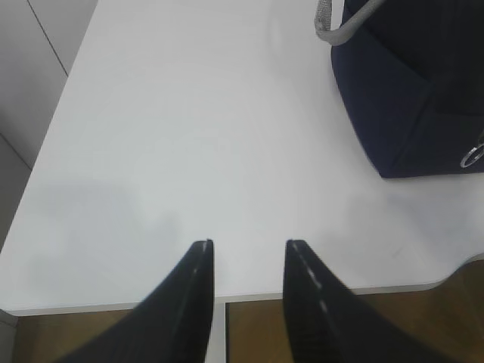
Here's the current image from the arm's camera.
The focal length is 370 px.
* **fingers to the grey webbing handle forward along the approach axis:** 0.276 m
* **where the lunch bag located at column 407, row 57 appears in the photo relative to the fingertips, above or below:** Above
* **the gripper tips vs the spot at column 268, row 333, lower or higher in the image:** Higher
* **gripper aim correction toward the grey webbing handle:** Right: 0.086 m, then up: 0.062 m
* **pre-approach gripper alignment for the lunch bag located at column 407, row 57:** Right: 0.135 m, then up: 0.047 m
